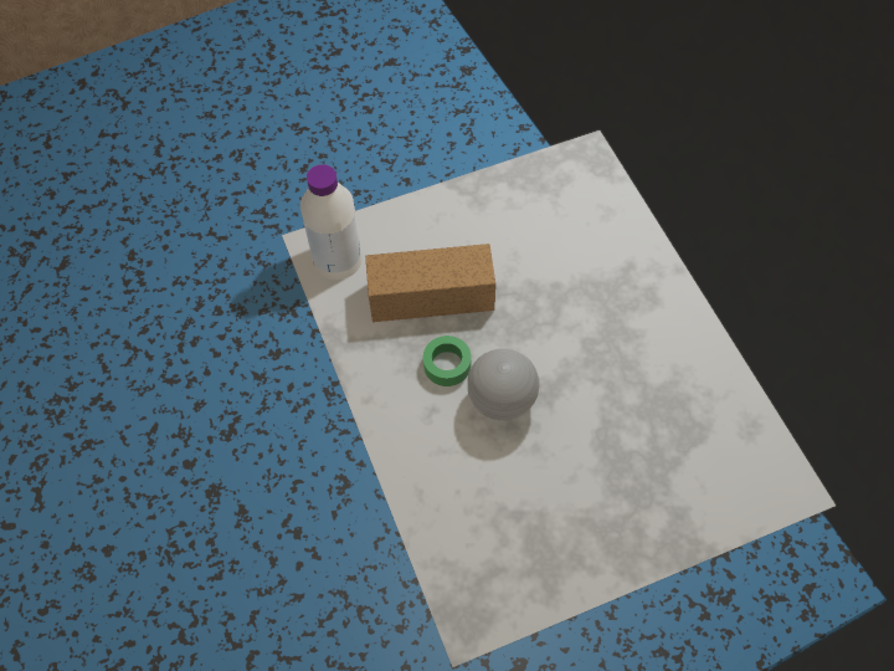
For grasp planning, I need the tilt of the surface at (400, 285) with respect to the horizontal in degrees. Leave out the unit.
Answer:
1
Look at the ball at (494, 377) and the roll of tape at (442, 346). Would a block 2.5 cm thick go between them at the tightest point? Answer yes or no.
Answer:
no
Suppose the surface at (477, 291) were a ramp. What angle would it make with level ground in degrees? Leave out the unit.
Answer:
88
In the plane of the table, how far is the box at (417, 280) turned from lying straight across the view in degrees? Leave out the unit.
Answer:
6
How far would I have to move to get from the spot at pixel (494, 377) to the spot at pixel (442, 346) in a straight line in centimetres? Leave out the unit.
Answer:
10.1
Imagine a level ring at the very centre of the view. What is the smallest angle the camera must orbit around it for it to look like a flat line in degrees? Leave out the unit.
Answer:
60
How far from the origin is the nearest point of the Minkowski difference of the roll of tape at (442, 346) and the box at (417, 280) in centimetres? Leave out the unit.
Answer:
3.6
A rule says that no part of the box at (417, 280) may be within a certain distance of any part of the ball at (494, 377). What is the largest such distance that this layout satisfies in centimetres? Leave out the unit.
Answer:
7.2
